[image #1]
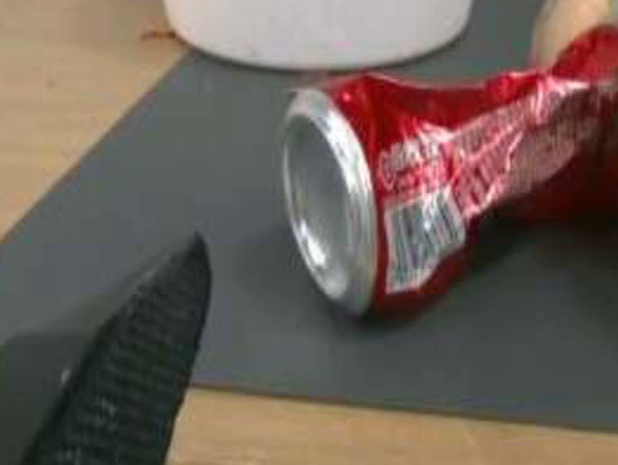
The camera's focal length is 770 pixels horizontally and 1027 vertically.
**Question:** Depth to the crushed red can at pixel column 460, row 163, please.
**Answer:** 24.5 centimeters

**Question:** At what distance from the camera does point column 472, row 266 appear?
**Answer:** 27.3 centimeters

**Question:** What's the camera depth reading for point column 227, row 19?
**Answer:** 41.6 centimeters

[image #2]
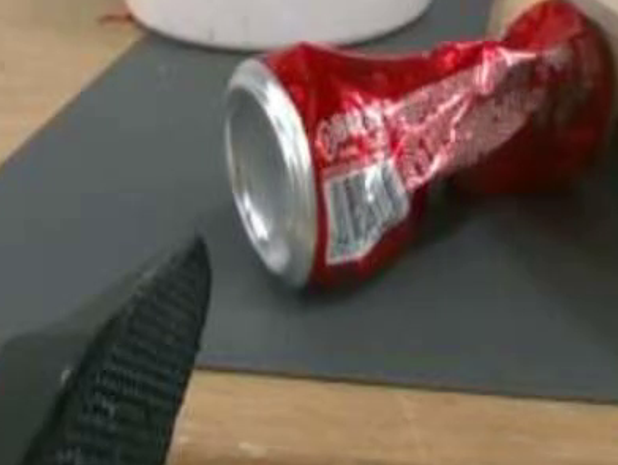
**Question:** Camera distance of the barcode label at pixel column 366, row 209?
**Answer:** 23.8 centimeters

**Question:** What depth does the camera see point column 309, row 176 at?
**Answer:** 22.4 centimeters

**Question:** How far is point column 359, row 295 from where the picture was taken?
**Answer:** 25.2 centimeters

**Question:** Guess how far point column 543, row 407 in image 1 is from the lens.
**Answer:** 21.9 centimeters

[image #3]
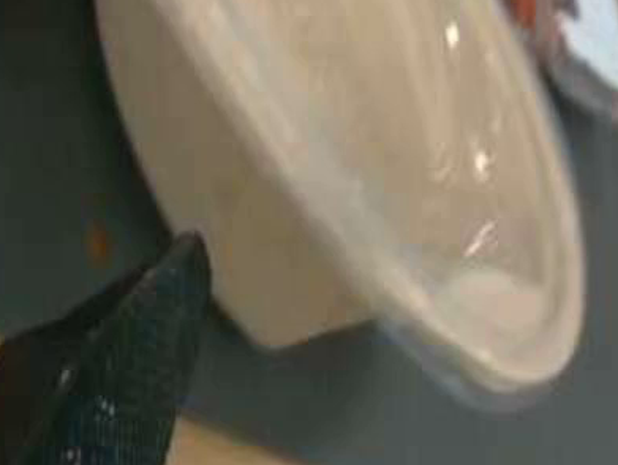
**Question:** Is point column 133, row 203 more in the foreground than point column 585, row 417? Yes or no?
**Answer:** yes

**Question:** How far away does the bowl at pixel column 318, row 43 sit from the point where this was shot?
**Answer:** 23.5 centimeters

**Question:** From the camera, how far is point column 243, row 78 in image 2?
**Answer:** 23.8 centimeters

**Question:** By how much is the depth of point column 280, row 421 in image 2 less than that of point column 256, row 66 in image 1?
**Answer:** 21.0 centimeters

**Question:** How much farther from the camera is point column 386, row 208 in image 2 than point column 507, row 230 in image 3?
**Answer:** 4.1 centimeters

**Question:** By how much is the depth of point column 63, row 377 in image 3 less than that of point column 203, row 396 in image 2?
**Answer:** 13.6 centimeters

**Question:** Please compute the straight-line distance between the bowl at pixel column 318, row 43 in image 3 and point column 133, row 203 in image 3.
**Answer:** 6.4 centimeters

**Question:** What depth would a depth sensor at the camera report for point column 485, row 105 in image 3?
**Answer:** 22.9 centimeters

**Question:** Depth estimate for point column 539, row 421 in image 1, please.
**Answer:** 21.5 centimeters

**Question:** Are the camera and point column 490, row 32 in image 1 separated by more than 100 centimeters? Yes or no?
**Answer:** no

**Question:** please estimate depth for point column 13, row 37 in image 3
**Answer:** 21.6 centimeters

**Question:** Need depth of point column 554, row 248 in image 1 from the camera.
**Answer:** 27.7 centimeters

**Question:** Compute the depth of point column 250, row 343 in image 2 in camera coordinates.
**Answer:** 23.9 centimeters

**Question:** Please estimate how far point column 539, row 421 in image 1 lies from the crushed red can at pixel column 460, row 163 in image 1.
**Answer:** 6.7 centimeters

